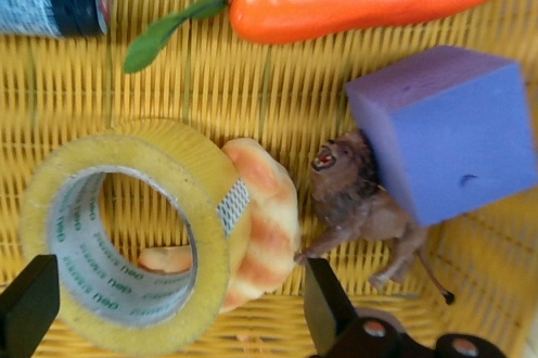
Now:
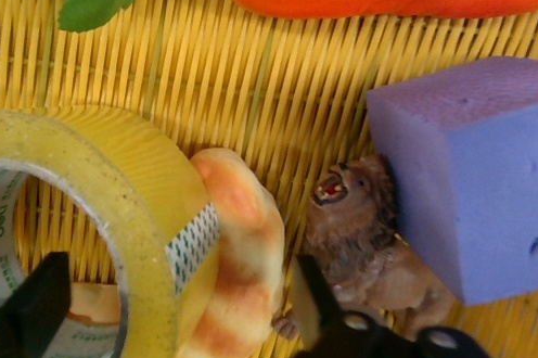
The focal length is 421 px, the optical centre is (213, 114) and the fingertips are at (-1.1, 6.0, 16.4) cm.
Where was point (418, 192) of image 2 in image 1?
[385, 154]
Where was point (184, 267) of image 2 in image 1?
[229, 221]
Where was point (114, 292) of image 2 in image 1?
[178, 249]
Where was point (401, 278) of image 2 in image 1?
[384, 216]
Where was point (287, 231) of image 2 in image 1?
[300, 192]
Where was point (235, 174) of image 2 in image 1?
[255, 155]
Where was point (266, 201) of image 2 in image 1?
[280, 172]
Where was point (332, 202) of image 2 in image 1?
[326, 168]
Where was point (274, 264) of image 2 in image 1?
[291, 217]
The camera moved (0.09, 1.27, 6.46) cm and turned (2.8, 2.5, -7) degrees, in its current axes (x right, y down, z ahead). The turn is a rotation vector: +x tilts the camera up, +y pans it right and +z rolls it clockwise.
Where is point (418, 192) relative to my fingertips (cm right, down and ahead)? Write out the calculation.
Same point in image 1: (385, 154)
Lens distortion: small
Corrected for the turn = (385, 154) rotated by (-2.8, -2.5, 7) degrees = (358, 193)
Parallax in x = 358 - 418 = -60 px
Pixels from centre = 358 - 213 = 145 px
Depth = (focal length · move right - pixels from centre · move ahead) / parallax = (421 · 0.09 - 145 · 6.46) / (-60) = (37.89 - 936.7) / (-60) = -898.81 / (-60) = 15.0 cm
Right of the camera = (x - centre x) · depth / focal length = (418 - 213) · 15.0 / 421 = 7.3 cm
Down from the camera = (y - centre y) · depth / focal length = (192 - 114) · 15.0 / 421 = 2.8 cm
Offset = (right, down, depth) - fingertips = (7.3, 2.8, 15.0) - (-1.1, 6.0, 16.4) = (8.4, -3.2, -1.4) cm
Between the fingers? no
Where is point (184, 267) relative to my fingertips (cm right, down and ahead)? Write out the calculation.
Same point in image 1: (229, 221)
Lens distortion: small
Corrected for the turn = (229, 221) rotated by (-2.8, -2.5, 7) degrees = (196, 243)
Parallax in y = 243 - 267 = -24 px
Pixels from centre = 243 - 114 = 129 px
Depth = (focal length · move down - pixels from centre · move ahead) / parallax = (421 · 1.27 - 129 · 6.46) / (-24) = (534.67 - 833.34) / (-24) = -298.67 / (-24) = 12.4 cm
Right of the camera = (x - centre x) · depth / focal length = (184 - 213) · 12.4 / 421 = -0.9 cm
Down from the camera = (y - centre y) · depth / focal length = (267 - 114) · 12.4 / 421 = 4.5 cm
Offset = (right, down, depth) - fingertips = (-0.9, 4.5, 12.4) - (-1.1, 6.0, 16.4) = (0.2, -1.5, -4.0) cm
Between the fingers? no
